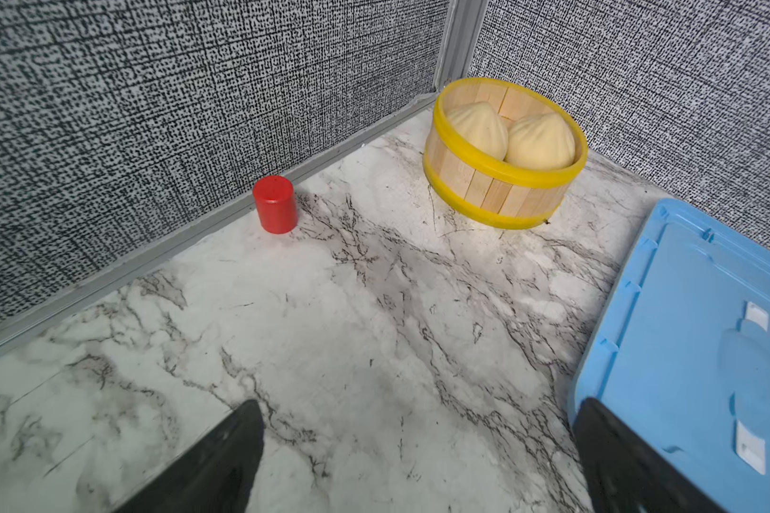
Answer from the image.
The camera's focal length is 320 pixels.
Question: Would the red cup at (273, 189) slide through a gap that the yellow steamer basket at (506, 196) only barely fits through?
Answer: yes

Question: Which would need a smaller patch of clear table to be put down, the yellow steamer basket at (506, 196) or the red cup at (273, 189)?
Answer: the red cup

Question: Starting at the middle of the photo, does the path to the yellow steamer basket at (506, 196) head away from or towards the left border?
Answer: away from

